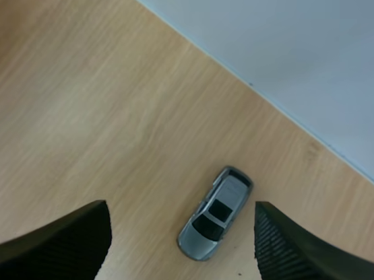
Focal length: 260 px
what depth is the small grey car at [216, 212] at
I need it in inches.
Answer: About 6.6 in.
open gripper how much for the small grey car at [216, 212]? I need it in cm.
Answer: About 2.4 cm.
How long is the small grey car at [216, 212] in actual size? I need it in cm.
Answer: About 6.5 cm.
